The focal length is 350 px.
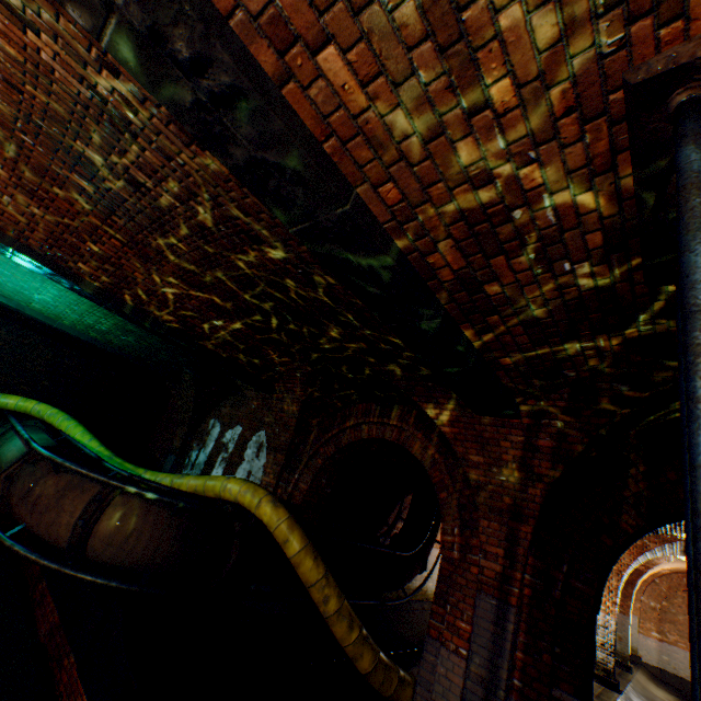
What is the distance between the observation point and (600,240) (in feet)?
7.18

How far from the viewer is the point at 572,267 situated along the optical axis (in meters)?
2.41

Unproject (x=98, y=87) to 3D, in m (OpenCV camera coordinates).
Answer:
(-1.63, -1.70, 2.26)

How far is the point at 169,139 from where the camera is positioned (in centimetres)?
242

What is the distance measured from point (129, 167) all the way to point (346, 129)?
2.35m

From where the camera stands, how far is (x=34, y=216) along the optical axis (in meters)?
4.26

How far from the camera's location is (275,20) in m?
1.50

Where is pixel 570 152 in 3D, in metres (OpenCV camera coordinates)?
(1.12, -1.01, 1.78)

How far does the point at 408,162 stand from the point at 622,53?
96 cm

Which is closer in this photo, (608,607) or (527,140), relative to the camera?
(527,140)

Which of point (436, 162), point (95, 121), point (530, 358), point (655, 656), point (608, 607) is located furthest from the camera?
point (655, 656)

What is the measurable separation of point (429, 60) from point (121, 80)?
1818 mm

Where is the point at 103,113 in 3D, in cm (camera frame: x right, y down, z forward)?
(-178, -171, 253)

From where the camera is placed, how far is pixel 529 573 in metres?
4.31

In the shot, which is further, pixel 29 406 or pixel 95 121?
pixel 29 406

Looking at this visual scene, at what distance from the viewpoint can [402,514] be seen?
11086 millimetres

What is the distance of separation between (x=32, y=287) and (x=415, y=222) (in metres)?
9.17

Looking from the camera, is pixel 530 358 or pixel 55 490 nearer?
pixel 530 358

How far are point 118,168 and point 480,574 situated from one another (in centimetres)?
608

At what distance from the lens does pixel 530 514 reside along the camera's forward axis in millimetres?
4406

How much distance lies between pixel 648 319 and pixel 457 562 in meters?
3.95

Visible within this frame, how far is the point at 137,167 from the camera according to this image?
9.98 ft

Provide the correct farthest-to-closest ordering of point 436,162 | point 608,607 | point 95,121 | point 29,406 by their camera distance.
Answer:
point 608,607, point 29,406, point 95,121, point 436,162
